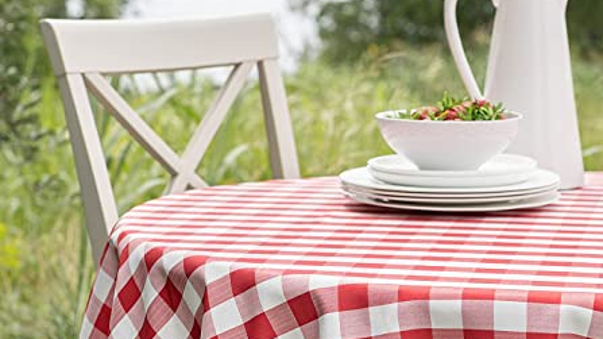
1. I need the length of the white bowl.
0.15 metres.
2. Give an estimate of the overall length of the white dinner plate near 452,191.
0.24 metres.
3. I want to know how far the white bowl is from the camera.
2.16 metres.
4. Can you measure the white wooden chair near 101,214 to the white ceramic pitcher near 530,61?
0.58 metres.
